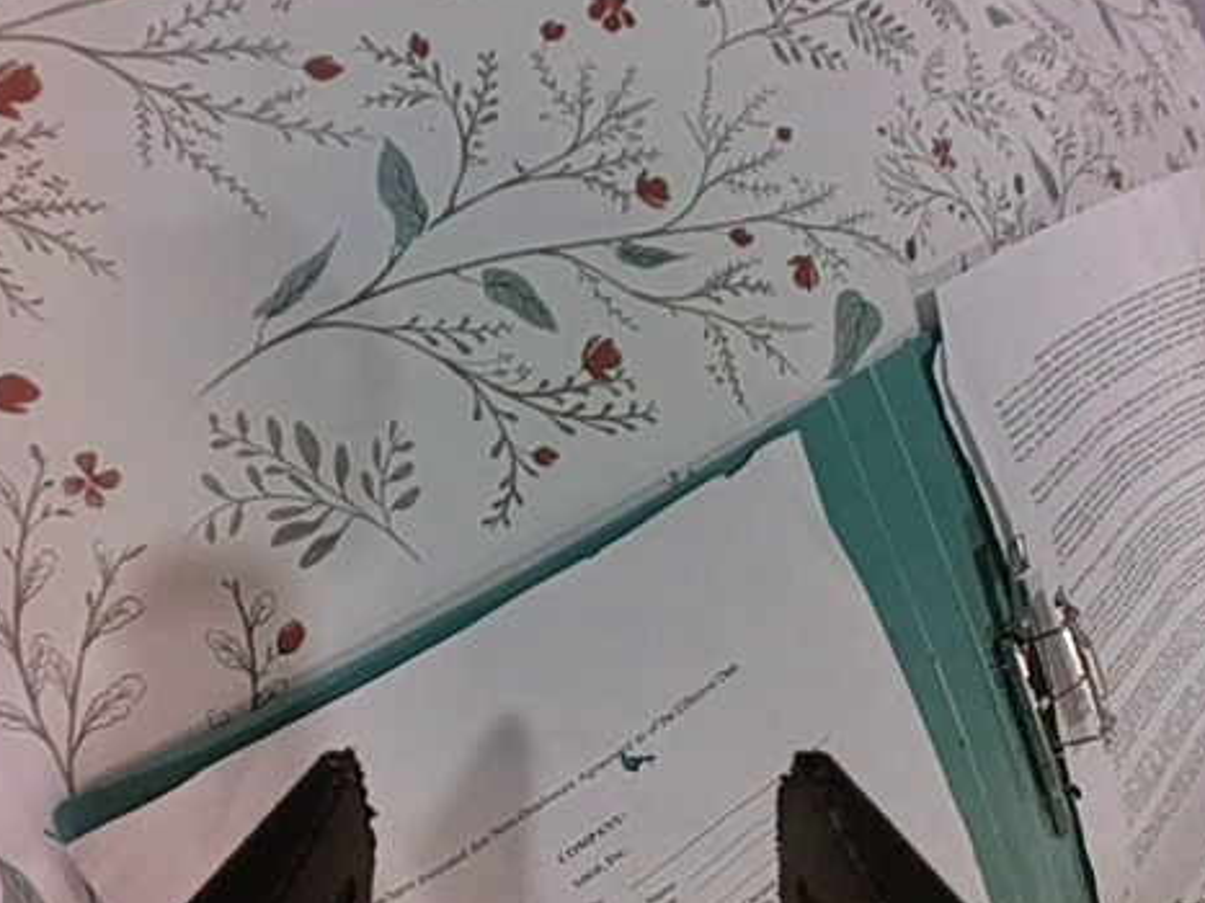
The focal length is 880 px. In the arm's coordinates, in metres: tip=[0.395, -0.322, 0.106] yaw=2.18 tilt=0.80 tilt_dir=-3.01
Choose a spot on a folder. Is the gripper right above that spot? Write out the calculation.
Folder: at (997, 666)
Spot straight below the gripper: (380, 687)
Offset right in the picture ≈ 0.205 m
Offset up in the picture ≈ -0.012 m (measured in the arm's xy plane; from this camera angle, the point appears above the landing spot)
Picture right, in the arm's axes = (cos(yaw), sin(yaw)) = (cos(2.18), sin(2.18)) = (-0.572, 0.820)
Picture up, in the arm's axes = (-sin(yaw), cos(yaw)) = (-0.820, -0.572)
Move = offset right · picture right + offset up · picture up = 0.205 · (-0.572, 0.820) + (-0.012) · (-0.820, -0.572) = (-0.107, 0.175) m
Target = tip + move = (0.395, -0.322) + (-0.107, 0.175) = (0.288, -0.147) m
Length of the move = √((-0.107)² + 0.175²) = 0.205 m
Lined up (within 0.02 m)? 0.205 ≥ 0.02, so no
